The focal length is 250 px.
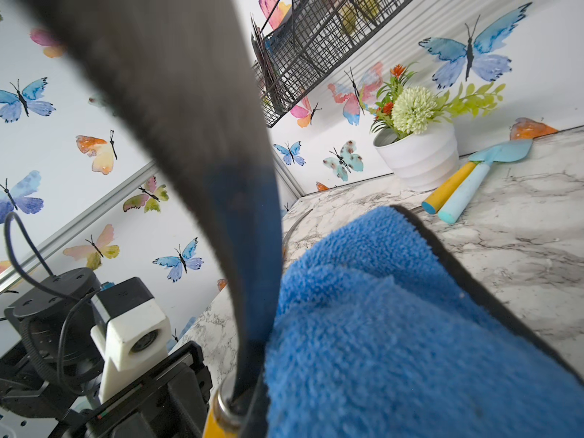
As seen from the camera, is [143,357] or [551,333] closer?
[143,357]

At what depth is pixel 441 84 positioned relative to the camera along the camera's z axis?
0.450 metres

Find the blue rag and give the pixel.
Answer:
(407, 341)

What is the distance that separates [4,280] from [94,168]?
0.300m

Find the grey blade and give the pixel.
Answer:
(181, 113)

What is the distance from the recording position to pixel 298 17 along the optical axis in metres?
0.484

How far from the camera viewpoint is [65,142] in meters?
0.626

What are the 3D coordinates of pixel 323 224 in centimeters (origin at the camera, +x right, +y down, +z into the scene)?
(8.1, 1.3, 63.0)

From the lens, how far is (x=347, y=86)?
568 mm

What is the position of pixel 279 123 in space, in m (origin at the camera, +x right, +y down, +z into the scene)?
(-0.040, -0.288, 0.786)

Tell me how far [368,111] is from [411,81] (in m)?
0.114

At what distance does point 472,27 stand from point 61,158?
91.8 cm

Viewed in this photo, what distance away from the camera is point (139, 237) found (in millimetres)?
701

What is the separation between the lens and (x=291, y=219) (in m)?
0.802

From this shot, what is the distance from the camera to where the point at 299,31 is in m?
0.502

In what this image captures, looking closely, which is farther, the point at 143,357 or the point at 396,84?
the point at 396,84

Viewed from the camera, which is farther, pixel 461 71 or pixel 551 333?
pixel 461 71

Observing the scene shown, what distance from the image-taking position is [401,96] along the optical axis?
37.3cm

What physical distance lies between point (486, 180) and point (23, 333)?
0.560m
